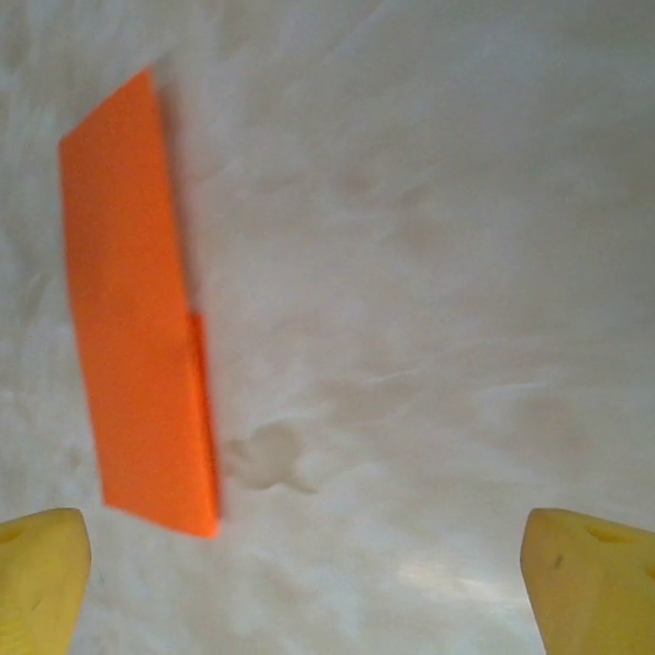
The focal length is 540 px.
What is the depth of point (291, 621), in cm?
21.2
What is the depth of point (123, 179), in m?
0.240
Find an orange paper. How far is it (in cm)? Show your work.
Location: (137, 328)
Edge pixels: (102, 104), (170, 527)
Size in pixels = sqrt((170 - 102)**2 + (527 - 104)**2) = 428 px
Real size ~ 19.9 cm
Distance = focal length * real size / size in pixels = 540 * 19.9 / 428 = 25.1 cm
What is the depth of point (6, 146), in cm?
31.8
